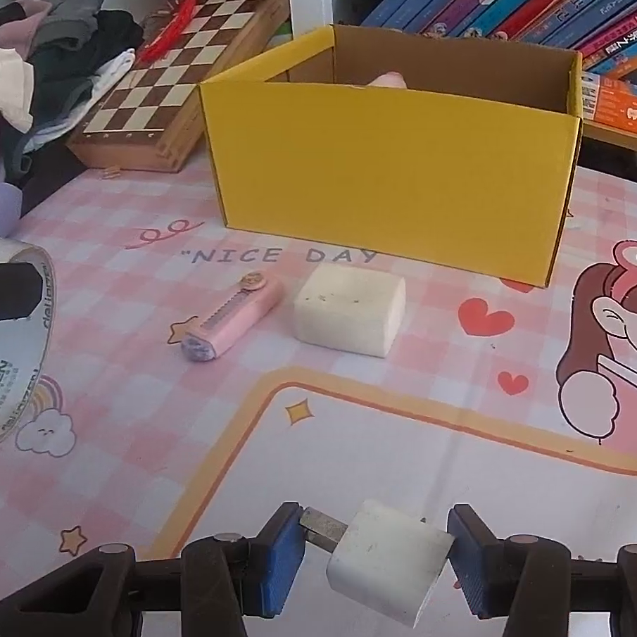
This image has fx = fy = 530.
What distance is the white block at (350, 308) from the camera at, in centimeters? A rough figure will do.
I'd say 27 centimeters.
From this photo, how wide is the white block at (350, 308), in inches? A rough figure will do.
Maybe 2 inches.
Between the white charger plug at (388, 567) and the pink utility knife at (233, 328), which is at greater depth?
The pink utility knife, I'd say.
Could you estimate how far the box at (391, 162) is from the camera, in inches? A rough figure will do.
Its depth is about 11 inches.
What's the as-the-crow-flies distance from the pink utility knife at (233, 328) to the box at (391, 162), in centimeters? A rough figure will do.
The distance is about 13 centimeters.
